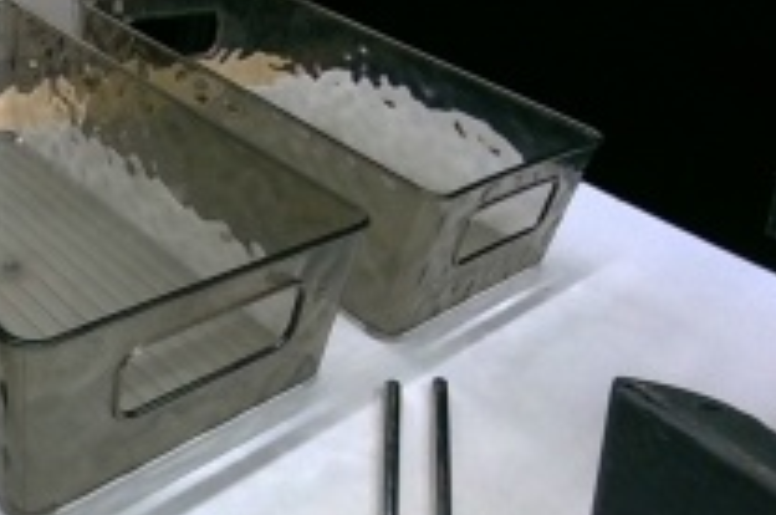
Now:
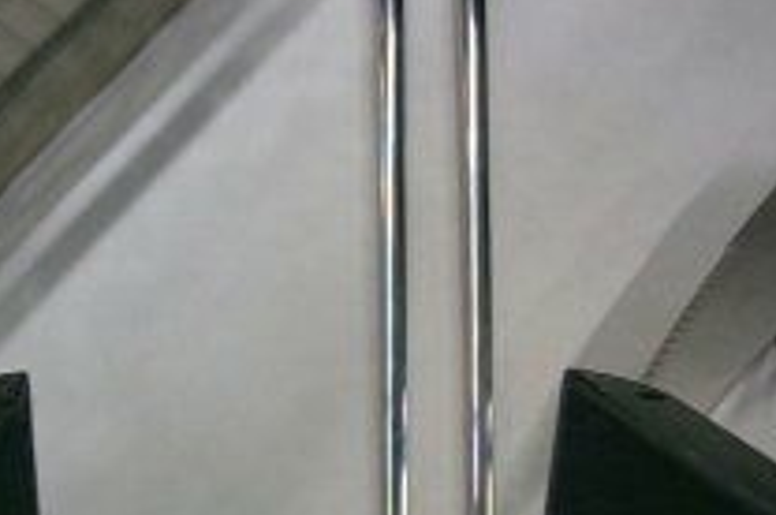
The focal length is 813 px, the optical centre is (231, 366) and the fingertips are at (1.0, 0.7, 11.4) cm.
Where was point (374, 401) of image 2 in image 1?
out of view
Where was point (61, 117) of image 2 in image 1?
[187, 434]
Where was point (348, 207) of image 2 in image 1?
out of view
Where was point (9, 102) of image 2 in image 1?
[177, 402]
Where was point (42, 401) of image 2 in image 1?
out of view
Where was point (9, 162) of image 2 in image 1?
[156, 445]
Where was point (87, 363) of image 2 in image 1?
out of view
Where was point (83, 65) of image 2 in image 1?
[213, 407]
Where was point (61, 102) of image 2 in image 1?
[193, 424]
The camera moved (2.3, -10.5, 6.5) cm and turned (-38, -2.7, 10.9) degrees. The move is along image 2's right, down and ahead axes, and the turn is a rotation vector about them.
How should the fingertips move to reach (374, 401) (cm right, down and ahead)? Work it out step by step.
In image 1: out of view, so can't triangulate
Depth by eye: about 18.1 cm
Right of the camera = (x - centre x) * depth / focal length = (374 - 231) * 18.1 / 813 = 3.2 cm
Down from the camera = (y - centre y) * depth / focal length = (401 - 366) * 18.1 / 813 = 0.8 cm
From the fingertips = (right, down, depth) - fingertips = (3.2, 0.8, 18.1) - (1.0, 0.7, 11.4) = (2.2, 0.1, 6.7) cm
Would closing now pinch that exact spot? no
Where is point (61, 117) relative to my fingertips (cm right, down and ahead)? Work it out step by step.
In image 1: (187, 434)
Lens distortion: small
Corrected for the turn = (187, 434) rotated by (38, 2.7, -10.9) degrees = (179, -157)
Parallax in y = -157 - 117 = -274 px
Pixels from centre = -157 - 366 = -523 px
Depth = (focal length * move down - pixels from centre * move ahead) / parallax = (813 * (-10.5) - (-523) * 6.5) / (-274) = (-8536.5 - (-3399.5)) / (-274) = -5137 / (-274) = 18.7 cm
Right of the camera = (x - centre x) * depth / focal length = (61 - 231) * 18.7 / 813 = -3.9 cm
Down from the camera = (y - centre y) * depth / focal length = (117 - 366) * 18.7 / 813 = -5.7 cm
From the fingertips = (right, down, depth) - fingertips = (-3.9, -5.7, 18.7) - (1.0, 0.7, 11.4) = (-4.9, -6.4, 7.3) cm
Would closing now pinch that exact spot? no
